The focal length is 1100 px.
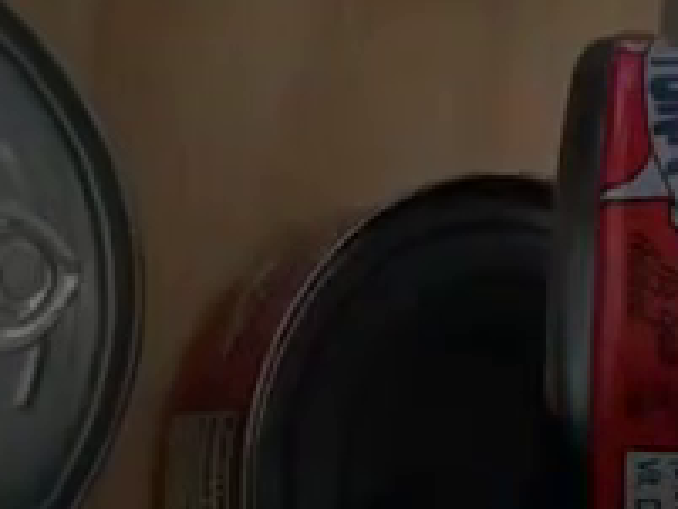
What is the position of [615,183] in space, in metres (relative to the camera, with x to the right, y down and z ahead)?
(0.024, -0.006, 0.092)

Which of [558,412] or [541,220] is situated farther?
[541,220]

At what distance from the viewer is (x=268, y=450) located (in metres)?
0.141

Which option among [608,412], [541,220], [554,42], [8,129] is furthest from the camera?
[554,42]

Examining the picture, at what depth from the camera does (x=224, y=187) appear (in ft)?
0.574

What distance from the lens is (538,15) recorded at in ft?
0.691

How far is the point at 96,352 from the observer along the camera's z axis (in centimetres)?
13.4

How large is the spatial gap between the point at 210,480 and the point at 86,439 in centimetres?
2.4

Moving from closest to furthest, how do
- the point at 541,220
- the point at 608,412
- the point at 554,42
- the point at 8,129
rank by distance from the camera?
the point at 608,412 → the point at 8,129 → the point at 541,220 → the point at 554,42

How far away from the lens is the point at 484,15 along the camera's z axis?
0.671 feet

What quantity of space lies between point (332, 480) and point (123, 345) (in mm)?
31

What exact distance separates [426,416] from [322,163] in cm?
5.1

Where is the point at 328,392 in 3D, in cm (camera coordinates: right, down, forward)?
(-0.1, 1.8, 14.5)

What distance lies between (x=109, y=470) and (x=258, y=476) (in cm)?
3.1

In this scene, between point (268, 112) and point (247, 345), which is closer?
point (247, 345)

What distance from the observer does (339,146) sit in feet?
0.608

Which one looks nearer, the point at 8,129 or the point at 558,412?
the point at 558,412

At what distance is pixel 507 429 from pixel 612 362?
1.0 cm

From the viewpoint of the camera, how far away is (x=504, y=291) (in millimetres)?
159

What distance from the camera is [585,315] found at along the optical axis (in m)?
0.090

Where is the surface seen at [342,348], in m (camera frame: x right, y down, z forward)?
(0.001, 0.012, 0.146)

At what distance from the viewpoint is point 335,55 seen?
7.37 inches

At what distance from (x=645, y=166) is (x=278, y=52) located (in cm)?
10.1
